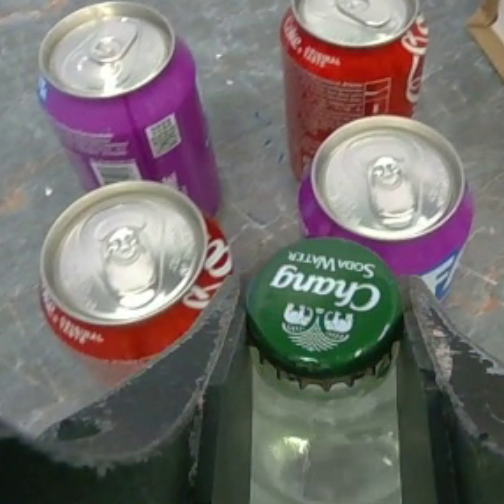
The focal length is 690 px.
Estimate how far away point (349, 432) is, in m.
0.13
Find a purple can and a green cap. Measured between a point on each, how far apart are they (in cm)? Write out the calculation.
Purple can: at (120, 97), depth ≈ 26.4 cm
Green cap: at (323, 300), depth ≈ 12.0 cm
Difference in the image plane ≈ 10.0 cm
Depth difference = 26.4 - 12.0 = 14.4 cm
Straight-line distance = sqrt(difference in the image plane^2 + depth difference^2) = sqrt(10.0^2 + 14.4^2) = 17.5 cm
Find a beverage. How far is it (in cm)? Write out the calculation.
Pixel: (355, 29)
Edges: (284, 72), (423, 61)
Apparent size = sqrt((423 - 284)^2 + (72 - 61)^2) = 139 px
Actual size ≈ 6.1 cm
Depth = focal length * actual size / apparent size = 690 * 6.1 / 139 = 30.3 cm
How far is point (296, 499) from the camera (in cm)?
14.0
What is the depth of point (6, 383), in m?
0.31
